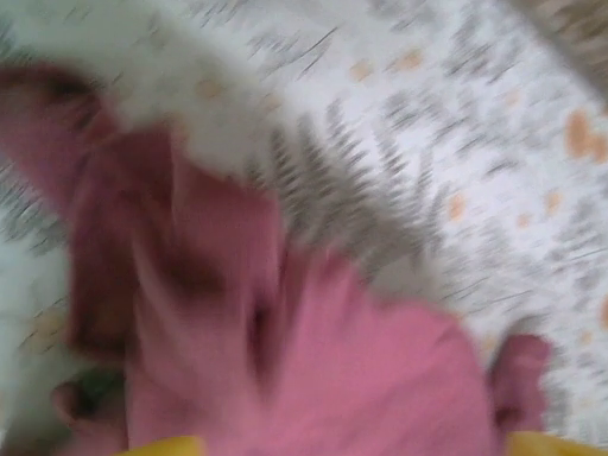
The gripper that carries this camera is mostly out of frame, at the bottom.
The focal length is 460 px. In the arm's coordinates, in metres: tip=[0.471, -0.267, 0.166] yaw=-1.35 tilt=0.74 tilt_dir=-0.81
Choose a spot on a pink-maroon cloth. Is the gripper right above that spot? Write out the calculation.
Pink-maroon cloth: pixel (350, 420)
Going straight down, the gripper lands at: (187, 359)
Offset right in the picture ≈ 0.089 m
Offset up in the picture ≈ -0.052 m
Picture right, in the arm's axes = (cos(yaw), sin(yaw)) = (cos(-1.35), sin(-1.35)) = (0.219, -0.976)
Picture up, in the arm's axes = (-sin(yaw), cos(yaw)) = (0.976, 0.219)
Move = offset right · picture right + offset up · picture up = 0.089 · (0.219, -0.976) + (-0.052) · (0.976, 0.219) = (-0.031, -0.098) m
Target = tip + move = (0.471, -0.267) + (-0.031, -0.098) = (0.440, -0.365) m
Distance to move = √((-0.031)² + (-0.098)²) = 0.103 m
Lined up (within 0.02 m)? 0.103 ≥ 0.02, so no
